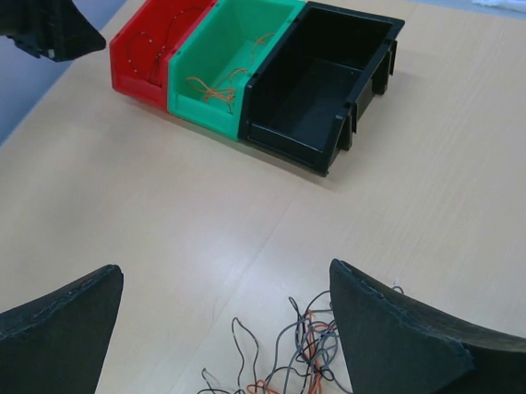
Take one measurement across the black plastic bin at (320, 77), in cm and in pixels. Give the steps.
Physical span ≈ 12.7 cm
Opposite edges: (268, 55), (369, 101)
Apparent span = sqrt((369 - 268)^2 + (101 - 55)^2) = 111 px
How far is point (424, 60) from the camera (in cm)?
44.6
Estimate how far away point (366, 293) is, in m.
0.106
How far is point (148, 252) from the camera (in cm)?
44.3
